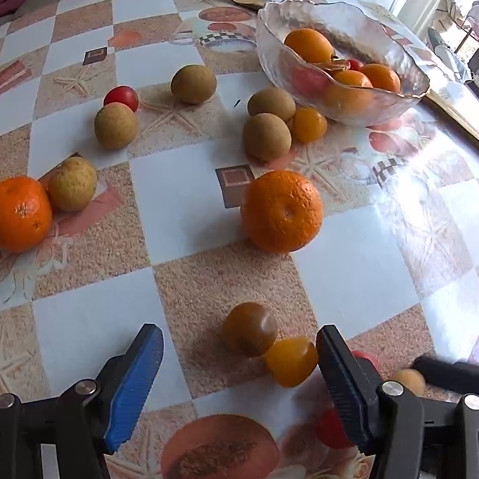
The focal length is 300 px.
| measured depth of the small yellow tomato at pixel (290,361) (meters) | 0.112 |
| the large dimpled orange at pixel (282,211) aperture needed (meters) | 0.035 |
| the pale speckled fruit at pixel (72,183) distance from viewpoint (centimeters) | 11.9 |
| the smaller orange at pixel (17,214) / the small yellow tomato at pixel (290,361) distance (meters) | 0.134 |
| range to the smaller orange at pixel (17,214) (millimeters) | 103 |
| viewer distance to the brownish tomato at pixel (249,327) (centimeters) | 11.3 |
